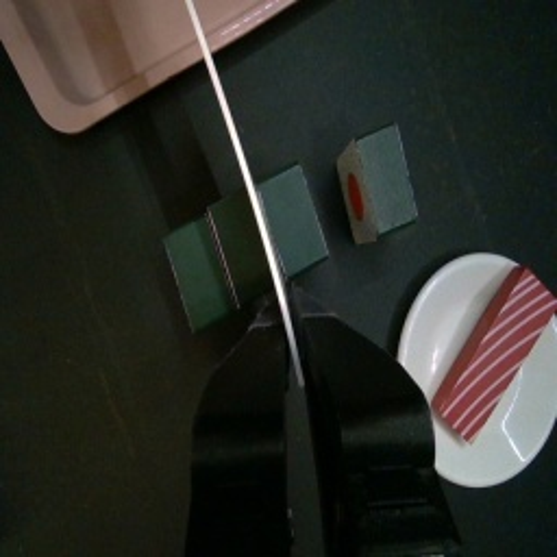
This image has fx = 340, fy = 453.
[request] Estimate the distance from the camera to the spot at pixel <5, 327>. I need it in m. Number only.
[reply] 0.173
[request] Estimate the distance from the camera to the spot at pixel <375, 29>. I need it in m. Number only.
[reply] 0.194
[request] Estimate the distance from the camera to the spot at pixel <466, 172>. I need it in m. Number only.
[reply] 0.199
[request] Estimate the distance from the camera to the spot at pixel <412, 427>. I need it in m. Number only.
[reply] 0.072
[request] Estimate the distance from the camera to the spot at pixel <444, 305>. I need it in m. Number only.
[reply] 0.194
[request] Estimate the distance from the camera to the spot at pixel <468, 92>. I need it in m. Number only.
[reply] 0.199
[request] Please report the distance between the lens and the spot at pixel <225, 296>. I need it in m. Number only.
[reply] 0.146
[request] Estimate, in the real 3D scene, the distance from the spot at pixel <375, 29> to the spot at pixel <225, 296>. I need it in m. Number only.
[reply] 0.145
